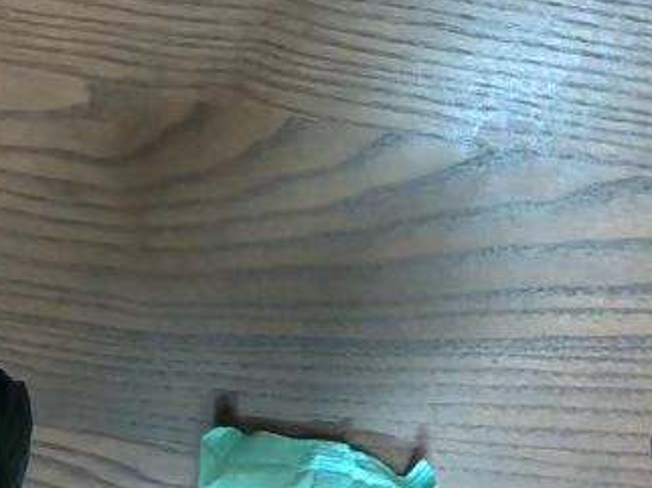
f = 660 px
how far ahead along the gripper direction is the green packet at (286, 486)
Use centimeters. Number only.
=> 7.3
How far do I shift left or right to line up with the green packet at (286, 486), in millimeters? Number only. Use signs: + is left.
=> 14
